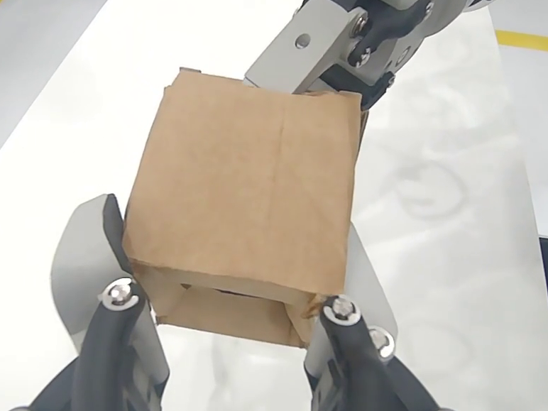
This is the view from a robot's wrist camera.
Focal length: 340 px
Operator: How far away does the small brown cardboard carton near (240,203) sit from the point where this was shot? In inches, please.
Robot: 4 inches.
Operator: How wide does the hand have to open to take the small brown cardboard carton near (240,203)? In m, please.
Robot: 0.07 meters.
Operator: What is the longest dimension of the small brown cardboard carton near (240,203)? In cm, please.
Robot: 10 centimeters.
